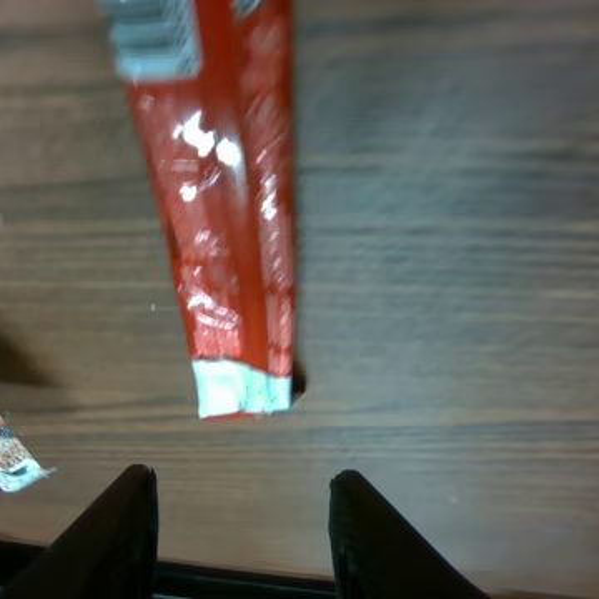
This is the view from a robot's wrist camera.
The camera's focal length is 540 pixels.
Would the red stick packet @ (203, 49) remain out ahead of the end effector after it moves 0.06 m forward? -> no
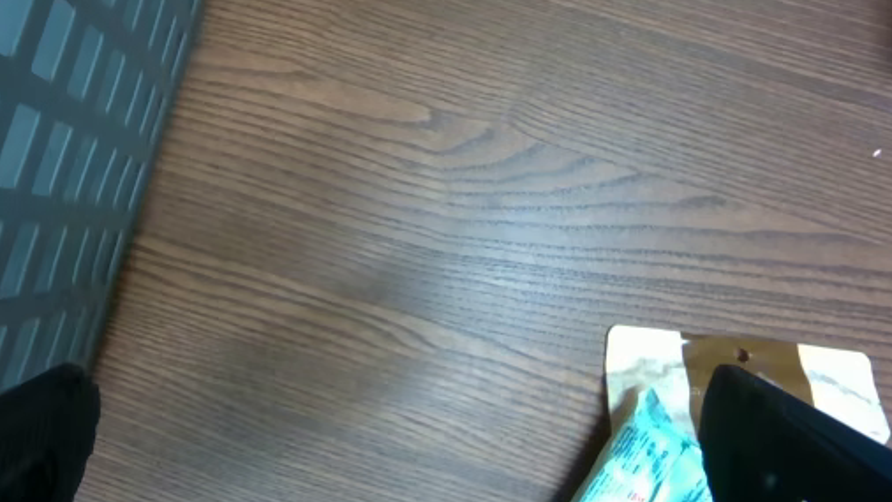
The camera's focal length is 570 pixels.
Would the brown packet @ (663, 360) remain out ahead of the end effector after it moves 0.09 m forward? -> yes
